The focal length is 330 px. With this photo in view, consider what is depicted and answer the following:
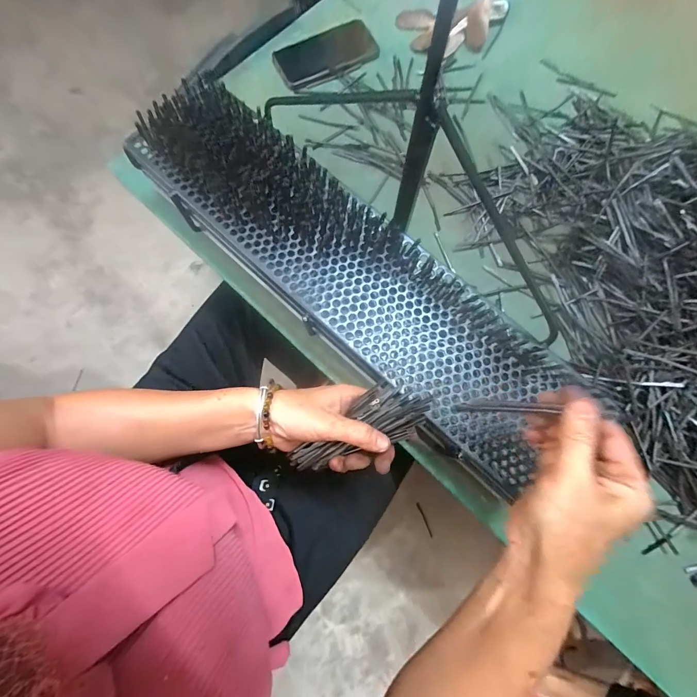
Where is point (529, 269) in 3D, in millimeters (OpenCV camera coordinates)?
(254, -110, 460)

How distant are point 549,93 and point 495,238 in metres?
0.28

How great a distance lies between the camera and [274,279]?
357 mm

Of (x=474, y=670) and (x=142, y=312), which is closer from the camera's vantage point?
(x=474, y=670)

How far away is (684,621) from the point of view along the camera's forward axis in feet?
1.23

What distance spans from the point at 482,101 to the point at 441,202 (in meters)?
0.20

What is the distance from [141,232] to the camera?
1096mm

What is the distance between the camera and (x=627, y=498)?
20.9 cm

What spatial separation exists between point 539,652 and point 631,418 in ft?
1.03

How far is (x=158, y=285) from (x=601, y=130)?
115.1 centimetres

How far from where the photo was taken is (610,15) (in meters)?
0.57

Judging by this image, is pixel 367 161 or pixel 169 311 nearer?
pixel 367 161

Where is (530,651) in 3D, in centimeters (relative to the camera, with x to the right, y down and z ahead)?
(11.4, 19.1, 20.6)

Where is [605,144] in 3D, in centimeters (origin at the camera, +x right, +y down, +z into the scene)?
(37.7, -29.9, 48.1)

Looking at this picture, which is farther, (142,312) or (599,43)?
(142,312)

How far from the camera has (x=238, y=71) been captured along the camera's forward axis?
0.53m

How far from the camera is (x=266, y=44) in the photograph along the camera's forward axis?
53.8 centimetres

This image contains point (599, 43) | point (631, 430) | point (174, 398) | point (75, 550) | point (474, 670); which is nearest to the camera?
point (75, 550)

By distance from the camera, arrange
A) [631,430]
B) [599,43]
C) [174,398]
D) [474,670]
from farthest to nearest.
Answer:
[599,43], [631,430], [174,398], [474,670]

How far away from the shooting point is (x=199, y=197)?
14.84 inches

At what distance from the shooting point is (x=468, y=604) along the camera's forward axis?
0.25m

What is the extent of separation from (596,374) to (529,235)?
0.684 feet

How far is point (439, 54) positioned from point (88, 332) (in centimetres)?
125.7
